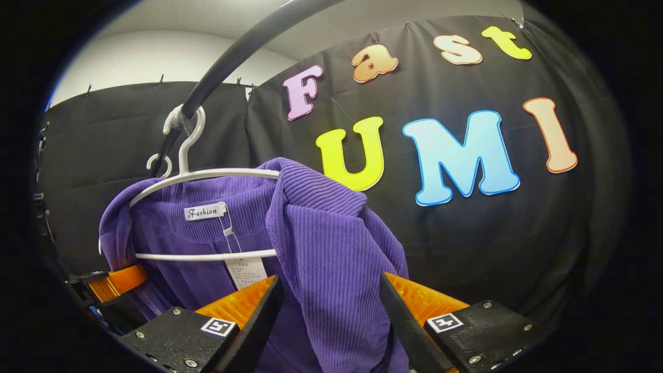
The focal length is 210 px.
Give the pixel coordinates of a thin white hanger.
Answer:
(209, 174)

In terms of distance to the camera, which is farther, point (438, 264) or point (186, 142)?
point (438, 264)

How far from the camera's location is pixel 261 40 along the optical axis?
8.3cm

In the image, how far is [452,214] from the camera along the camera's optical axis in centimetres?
51.8

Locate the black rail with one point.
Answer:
[303,13]

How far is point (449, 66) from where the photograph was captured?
1.747 ft

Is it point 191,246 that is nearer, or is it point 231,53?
point 231,53

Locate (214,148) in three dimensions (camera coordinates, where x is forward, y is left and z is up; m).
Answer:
(1.214, 0.820, 0.301)

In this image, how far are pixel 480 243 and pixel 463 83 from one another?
0.610 metres

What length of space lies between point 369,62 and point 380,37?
20.8 centimetres

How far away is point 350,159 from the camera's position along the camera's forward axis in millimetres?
748

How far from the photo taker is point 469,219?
48.5 centimetres

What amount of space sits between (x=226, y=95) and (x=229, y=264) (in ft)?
4.798

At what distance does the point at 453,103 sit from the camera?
1.749 feet

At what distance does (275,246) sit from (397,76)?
816mm

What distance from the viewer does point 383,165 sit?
2.168ft

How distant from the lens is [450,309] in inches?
2.93

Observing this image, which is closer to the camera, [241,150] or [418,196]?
[418,196]

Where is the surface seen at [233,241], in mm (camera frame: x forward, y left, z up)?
(185, 103, -66)
